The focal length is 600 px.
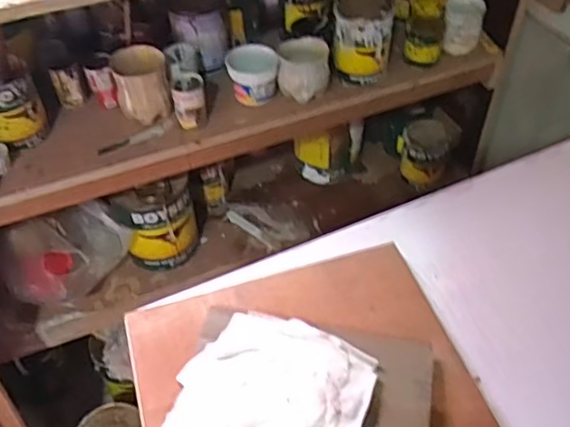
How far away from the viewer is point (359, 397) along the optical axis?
54.8 cm

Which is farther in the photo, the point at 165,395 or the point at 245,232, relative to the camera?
the point at 245,232

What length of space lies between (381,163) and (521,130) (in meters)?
0.346

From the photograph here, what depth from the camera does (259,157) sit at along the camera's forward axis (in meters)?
1.532

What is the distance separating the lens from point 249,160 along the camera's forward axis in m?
1.524

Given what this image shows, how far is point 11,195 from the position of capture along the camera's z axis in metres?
0.968

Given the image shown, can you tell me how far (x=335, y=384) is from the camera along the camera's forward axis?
0.559m

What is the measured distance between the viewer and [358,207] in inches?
56.64

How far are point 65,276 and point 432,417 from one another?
876 millimetres

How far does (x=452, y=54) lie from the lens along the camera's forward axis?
3.944 ft

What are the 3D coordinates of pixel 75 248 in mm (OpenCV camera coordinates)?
(-422, 70, 1207)

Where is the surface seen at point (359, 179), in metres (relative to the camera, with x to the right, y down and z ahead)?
(0.183, -0.084, 1.480)

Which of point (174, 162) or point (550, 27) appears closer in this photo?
point (174, 162)

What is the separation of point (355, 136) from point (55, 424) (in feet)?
3.444

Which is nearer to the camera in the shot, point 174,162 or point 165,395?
point 165,395

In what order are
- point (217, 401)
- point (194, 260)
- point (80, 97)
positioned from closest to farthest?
point (217, 401) → point (80, 97) → point (194, 260)

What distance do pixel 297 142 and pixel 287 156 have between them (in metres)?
0.067

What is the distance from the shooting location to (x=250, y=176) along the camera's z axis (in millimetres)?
1499

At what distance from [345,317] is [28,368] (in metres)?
1.020

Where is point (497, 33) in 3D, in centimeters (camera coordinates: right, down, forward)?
(43.1, -36.8, 122.6)

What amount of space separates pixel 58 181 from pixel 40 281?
235 millimetres

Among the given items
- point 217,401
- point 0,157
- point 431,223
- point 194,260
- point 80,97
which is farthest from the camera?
point 194,260

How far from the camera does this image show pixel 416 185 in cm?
145.2
